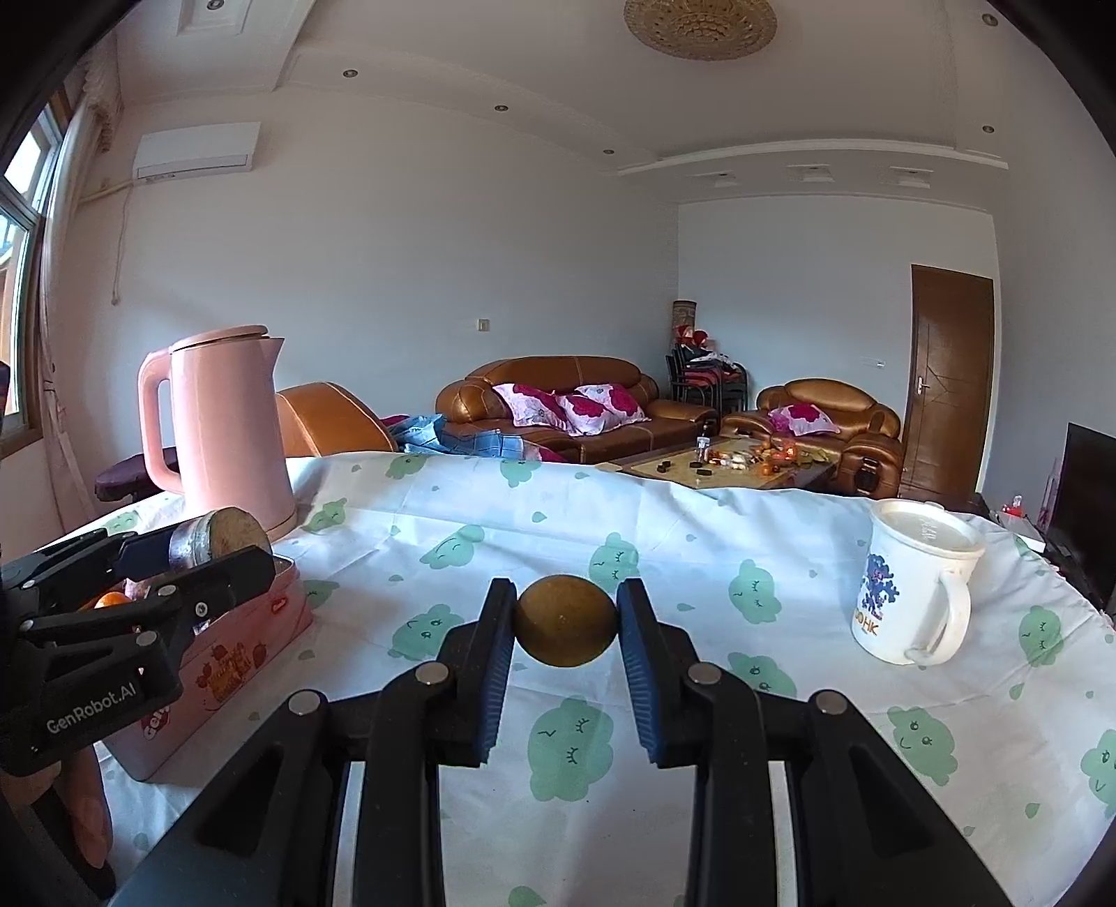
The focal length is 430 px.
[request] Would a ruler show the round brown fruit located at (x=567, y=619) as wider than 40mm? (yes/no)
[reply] no
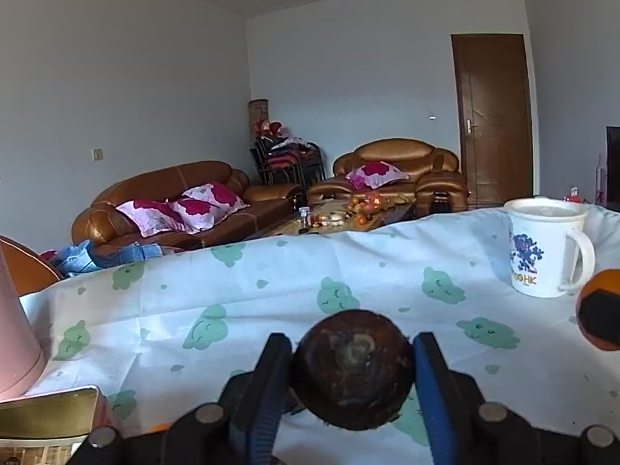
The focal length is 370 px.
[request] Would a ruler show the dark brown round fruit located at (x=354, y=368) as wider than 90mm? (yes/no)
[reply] no
